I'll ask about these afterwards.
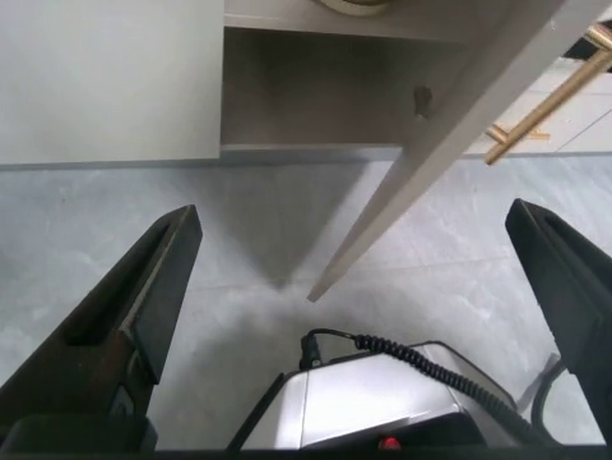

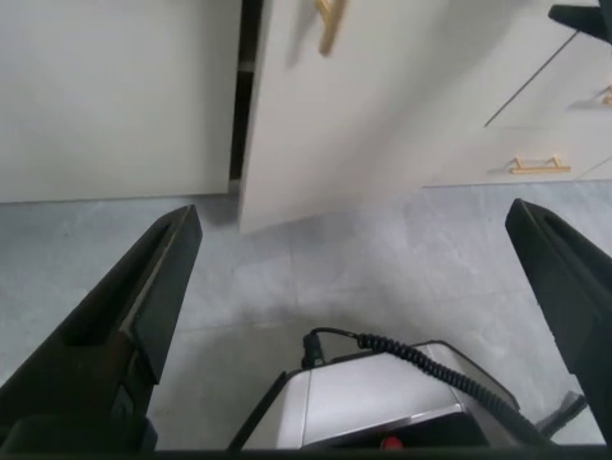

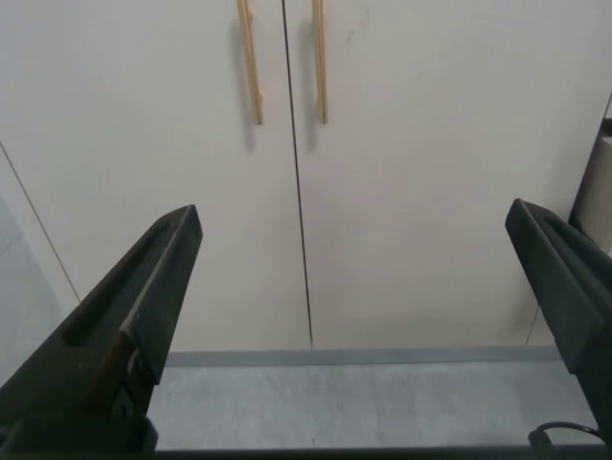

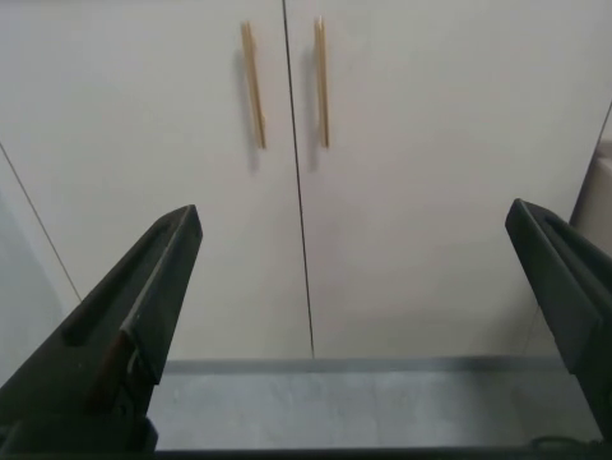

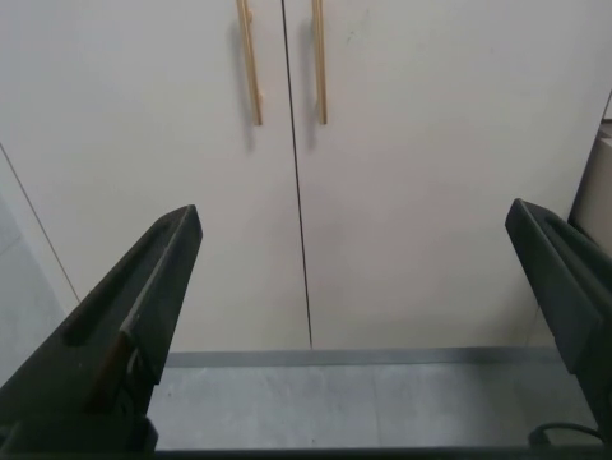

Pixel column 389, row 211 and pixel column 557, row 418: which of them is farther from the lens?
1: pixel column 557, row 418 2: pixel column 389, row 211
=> 1
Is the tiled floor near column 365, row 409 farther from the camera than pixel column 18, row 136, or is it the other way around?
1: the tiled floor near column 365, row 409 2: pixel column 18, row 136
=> 1
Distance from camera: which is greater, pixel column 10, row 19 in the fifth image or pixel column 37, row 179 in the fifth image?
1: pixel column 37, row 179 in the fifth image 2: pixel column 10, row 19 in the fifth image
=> 1
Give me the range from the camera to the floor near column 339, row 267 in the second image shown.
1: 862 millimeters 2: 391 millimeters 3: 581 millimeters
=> 1
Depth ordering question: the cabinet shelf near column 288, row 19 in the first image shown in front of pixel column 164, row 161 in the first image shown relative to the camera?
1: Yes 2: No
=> 1
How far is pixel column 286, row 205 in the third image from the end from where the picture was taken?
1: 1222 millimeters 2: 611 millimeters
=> 2
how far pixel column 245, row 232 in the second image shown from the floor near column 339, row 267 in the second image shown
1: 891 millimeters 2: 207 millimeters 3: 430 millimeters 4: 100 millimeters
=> 2
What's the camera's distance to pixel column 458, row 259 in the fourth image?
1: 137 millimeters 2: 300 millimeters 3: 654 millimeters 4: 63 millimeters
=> 3
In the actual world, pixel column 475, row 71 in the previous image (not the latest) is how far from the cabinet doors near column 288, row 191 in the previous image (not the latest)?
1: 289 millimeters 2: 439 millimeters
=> 1
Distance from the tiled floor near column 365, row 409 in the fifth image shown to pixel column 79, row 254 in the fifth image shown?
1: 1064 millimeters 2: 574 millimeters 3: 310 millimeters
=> 2
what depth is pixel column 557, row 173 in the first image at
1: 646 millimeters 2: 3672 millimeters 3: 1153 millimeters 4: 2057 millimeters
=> 3
